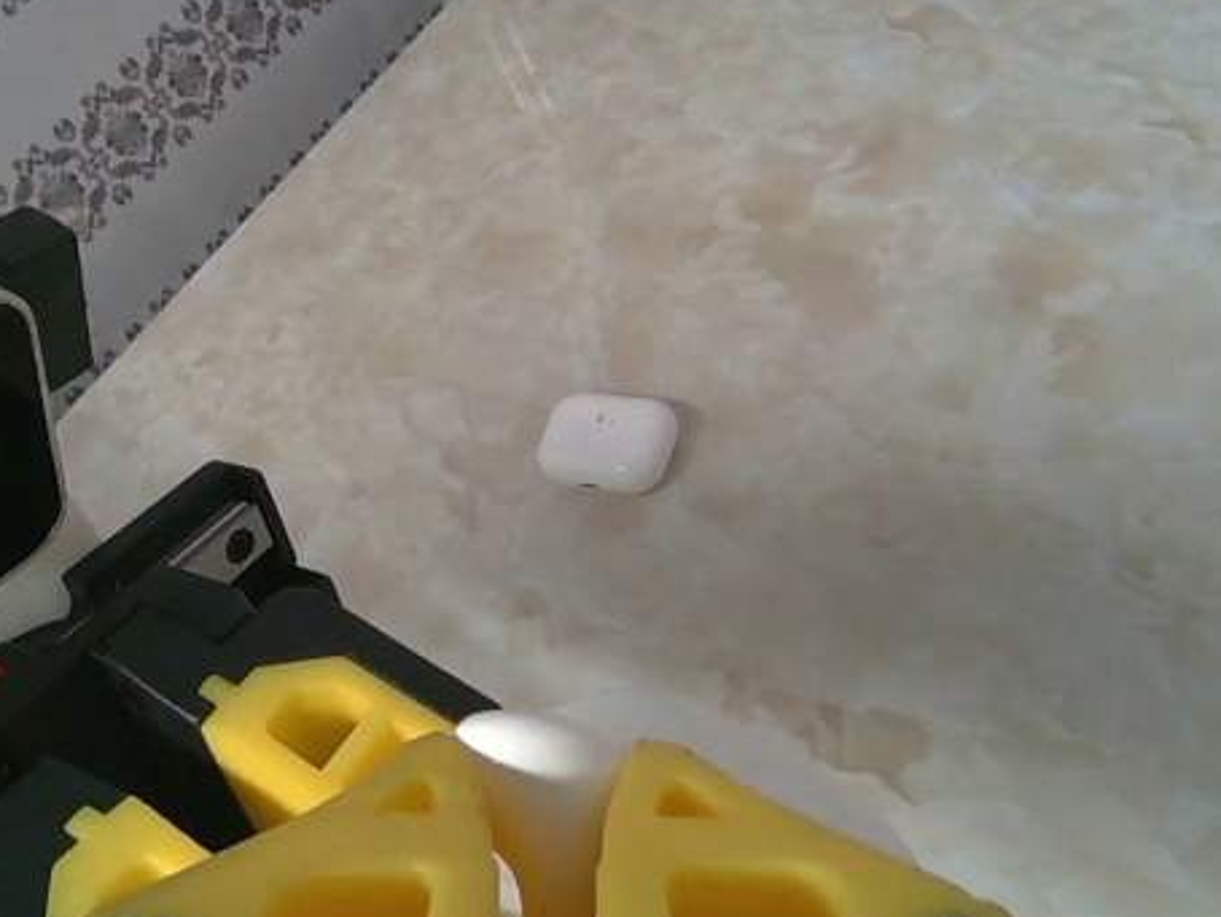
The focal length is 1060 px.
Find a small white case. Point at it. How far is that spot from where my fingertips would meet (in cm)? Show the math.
Where the fingertips would meet: pixel (553, 809), depth ~ 9.3 cm
Small white case: pixel (609, 439), depth ~ 45.4 cm
Ahead = object depth - fingertip depth = 45.4 - 9.3 = 36.1 cm
Right of the fingertips ~ 2.6 cm
Down from the fingertips ~ -2.2 cm
Straight-line distance = sqrt(ahead**2 + right**2 + down**2) = sqrt(36.1**2 + 2.6**2 + (-2.2)**2) = 36.3 cm
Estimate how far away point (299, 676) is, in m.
0.138
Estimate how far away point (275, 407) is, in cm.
58.1
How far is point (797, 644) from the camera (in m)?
0.389
